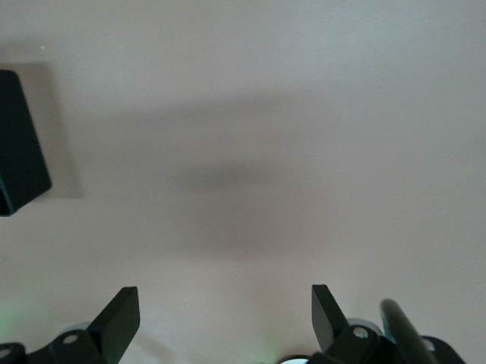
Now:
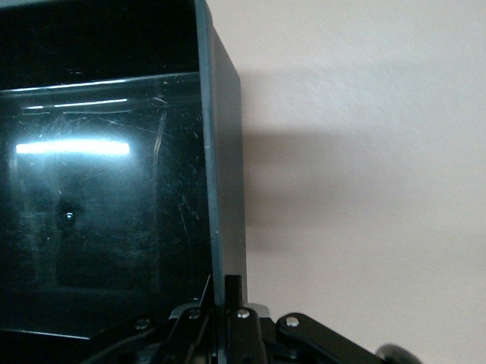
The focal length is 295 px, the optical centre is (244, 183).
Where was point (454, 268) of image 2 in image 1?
out of view
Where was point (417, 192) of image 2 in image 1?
[469, 79]
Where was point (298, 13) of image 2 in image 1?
out of view
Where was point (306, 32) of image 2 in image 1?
out of view
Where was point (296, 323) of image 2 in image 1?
on the gripper
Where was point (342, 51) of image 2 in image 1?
out of view
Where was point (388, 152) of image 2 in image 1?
[451, 55]
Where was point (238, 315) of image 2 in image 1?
on the gripper
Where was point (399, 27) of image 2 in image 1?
out of view
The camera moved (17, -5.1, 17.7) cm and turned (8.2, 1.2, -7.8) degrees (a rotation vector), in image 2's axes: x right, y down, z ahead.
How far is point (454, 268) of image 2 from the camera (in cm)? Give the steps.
Match in image 1: out of view, so can't triangulate
Depth ≈ 25.3 cm
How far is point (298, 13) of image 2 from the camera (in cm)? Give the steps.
Match in image 1: out of view, so can't triangulate
Depth ≈ 23.5 cm
